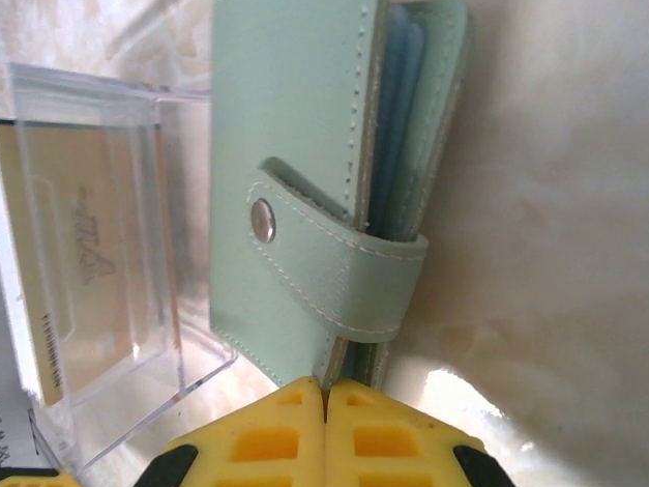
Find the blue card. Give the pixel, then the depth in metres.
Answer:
(392, 129), 0.080 metres

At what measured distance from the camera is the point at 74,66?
9.30 inches

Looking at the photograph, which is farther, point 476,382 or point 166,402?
point 166,402

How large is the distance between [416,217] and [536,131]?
0.089ft

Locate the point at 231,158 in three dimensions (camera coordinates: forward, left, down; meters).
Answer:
(0.107, 0.024, -0.022)

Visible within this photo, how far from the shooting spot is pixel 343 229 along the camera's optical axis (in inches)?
3.04

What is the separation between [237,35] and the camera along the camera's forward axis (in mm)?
100

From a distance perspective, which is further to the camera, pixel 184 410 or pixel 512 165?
pixel 184 410

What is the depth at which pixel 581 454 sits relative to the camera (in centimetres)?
8.0

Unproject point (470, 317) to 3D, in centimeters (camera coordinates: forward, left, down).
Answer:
(9.2, -3.3, 1.7)

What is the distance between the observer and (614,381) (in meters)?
0.074

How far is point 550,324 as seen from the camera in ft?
0.263

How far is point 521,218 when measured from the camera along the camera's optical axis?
8.1 cm

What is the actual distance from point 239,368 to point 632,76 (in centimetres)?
15.3

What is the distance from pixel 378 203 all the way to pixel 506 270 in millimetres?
30

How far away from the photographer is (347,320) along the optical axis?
3.18 inches

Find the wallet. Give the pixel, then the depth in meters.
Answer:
(294, 149), 0.088 meters

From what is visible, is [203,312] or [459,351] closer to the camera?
[459,351]

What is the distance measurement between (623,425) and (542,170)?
0.162ft

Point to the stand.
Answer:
[196,305]

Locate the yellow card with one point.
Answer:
[82,253]
